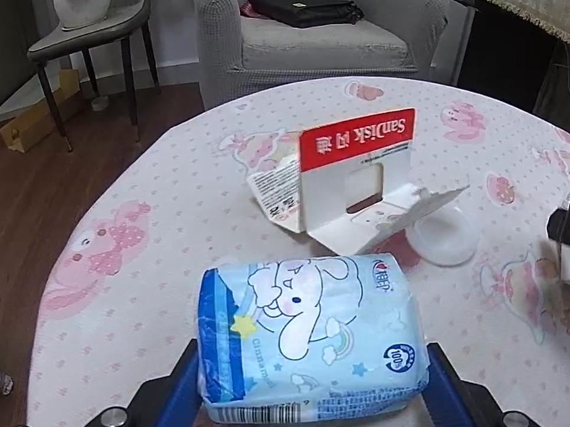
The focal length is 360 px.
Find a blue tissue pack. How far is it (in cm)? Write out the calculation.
Location: (304, 340)
Opposite edges: (198, 349), (421, 330)
Span in the image = √((421 − 198)² + (349 − 330)²) = 224 px
True span ≈ 7.3 cm
Depth = focal length × true span ÷ span in the image = 360 × 7.3 ÷ 224 = 11.7 cm
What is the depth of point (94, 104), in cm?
129.5
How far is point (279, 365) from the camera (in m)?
0.109
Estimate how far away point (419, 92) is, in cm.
30.3
